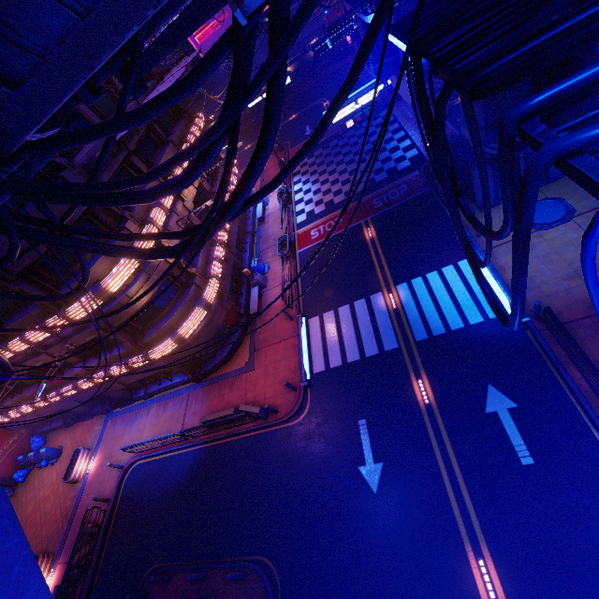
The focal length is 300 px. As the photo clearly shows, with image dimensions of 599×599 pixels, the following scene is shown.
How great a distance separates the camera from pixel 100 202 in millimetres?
4172

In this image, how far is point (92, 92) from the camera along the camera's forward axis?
3723mm

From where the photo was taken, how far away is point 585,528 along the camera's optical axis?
8953 millimetres

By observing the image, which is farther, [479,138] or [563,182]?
[563,182]

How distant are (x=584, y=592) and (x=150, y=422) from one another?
2253cm

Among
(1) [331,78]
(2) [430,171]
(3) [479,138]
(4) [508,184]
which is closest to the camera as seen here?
(4) [508,184]

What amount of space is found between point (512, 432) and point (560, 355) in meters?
3.52

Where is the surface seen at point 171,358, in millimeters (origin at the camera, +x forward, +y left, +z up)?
(18844, 8038, -3739)

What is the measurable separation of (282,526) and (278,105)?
15719 millimetres

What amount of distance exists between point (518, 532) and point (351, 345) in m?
9.47

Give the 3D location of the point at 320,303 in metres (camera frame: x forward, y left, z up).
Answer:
(19.53, -1.37, -0.27)

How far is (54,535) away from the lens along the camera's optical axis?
64.7 feet

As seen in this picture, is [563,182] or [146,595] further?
[563,182]

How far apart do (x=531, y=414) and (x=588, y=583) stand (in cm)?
461

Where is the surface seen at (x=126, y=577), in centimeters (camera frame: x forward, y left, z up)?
(1563, 901, -1453)

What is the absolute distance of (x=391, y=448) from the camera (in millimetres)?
12750

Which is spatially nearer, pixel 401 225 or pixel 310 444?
pixel 310 444

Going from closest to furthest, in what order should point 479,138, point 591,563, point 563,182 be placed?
1. point 479,138
2. point 591,563
3. point 563,182

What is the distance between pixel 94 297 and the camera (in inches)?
550

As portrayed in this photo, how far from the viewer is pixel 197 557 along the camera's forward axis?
47.1ft

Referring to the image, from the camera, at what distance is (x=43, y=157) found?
12.8 ft

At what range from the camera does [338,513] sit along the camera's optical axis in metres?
12.4

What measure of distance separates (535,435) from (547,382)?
209 cm
